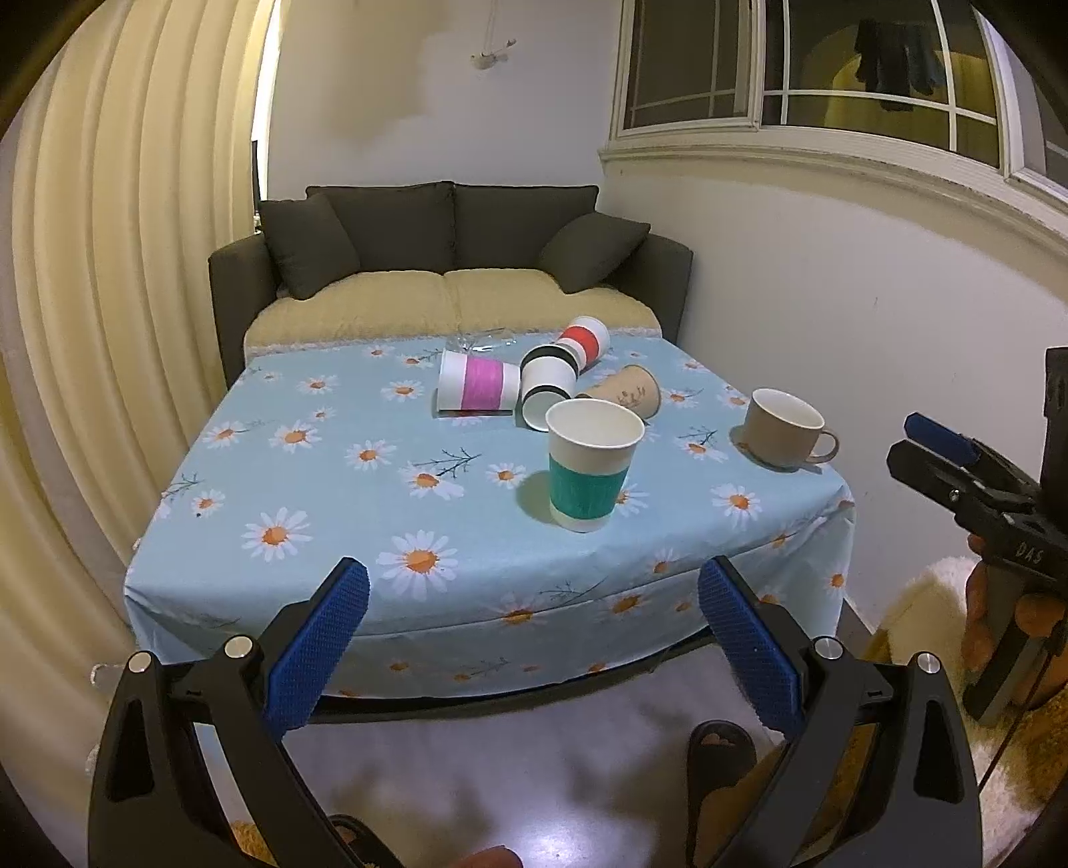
Operator: Teleop here, how wide is the teal-banded paper cup so I can set the jaws?
Robot: Approximately 0.060m.
Operator: From where this photo was taken, how far away is the beige mug at pixel [780, 432]?
Robot: Approximately 0.410m.
Operator: camera to the blue daisy-print cloth distance pls
Robot: Approximately 0.387m.
